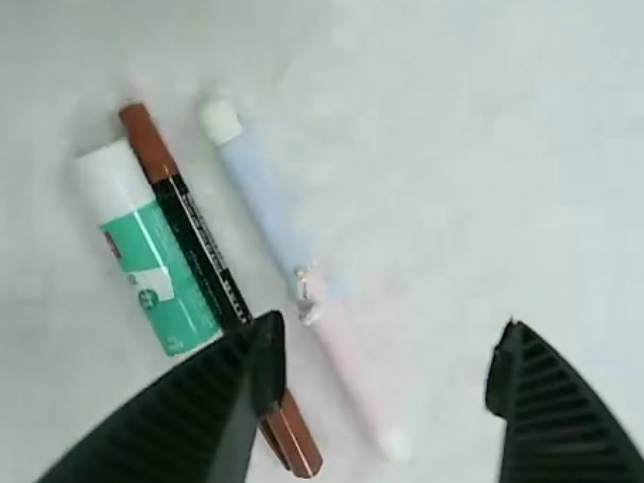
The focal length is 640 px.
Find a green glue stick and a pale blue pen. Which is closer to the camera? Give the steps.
Green glue stick: at (135, 228), depth ≈ 19.7 cm
Pale blue pen: at (324, 313), depth ≈ 21.7 cm
Depths: 19.7 < 21.7
Answer: green glue stick
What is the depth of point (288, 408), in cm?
21.7
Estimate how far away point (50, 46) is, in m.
0.20
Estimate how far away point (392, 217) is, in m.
0.21
